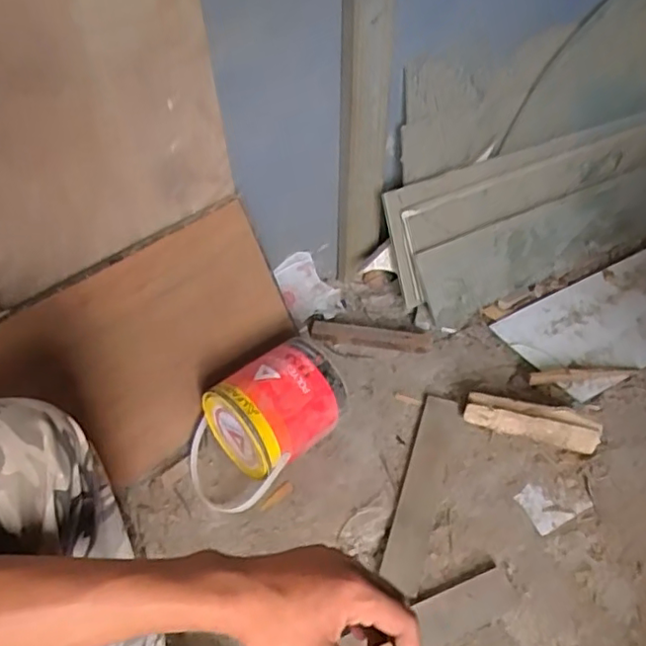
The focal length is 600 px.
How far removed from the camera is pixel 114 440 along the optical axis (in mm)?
844

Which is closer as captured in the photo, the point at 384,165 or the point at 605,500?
the point at 605,500

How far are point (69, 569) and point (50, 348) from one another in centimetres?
47.2

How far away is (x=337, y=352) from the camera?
107.4 cm

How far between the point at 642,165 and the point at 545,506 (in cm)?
90.8

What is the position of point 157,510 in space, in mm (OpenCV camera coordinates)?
(-236, 267, 850)

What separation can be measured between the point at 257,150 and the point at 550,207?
24.95 inches

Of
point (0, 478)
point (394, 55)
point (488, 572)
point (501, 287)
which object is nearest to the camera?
point (0, 478)

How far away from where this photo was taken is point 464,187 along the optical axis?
1145 millimetres

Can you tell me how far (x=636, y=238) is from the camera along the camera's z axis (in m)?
1.335

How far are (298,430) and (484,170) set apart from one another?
66.7 centimetres

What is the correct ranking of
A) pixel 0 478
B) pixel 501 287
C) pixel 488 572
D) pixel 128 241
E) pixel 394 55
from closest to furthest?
pixel 0 478, pixel 488 572, pixel 128 241, pixel 394 55, pixel 501 287

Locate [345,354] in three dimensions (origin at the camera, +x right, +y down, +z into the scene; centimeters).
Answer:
(4.0, 5.6, 106.9)

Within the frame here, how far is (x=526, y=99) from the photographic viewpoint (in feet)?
3.993

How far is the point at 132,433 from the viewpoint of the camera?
85.3cm

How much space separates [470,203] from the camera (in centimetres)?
115.1

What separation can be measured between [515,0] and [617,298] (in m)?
0.609

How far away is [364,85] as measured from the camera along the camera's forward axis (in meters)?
1.045

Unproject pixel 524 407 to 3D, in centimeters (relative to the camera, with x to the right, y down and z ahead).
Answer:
(31.4, 13.1, 92.7)

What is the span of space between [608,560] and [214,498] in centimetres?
54.2

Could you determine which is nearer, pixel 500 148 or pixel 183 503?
pixel 183 503

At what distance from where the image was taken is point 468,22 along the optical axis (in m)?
1.109

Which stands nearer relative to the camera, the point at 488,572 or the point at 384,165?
the point at 488,572
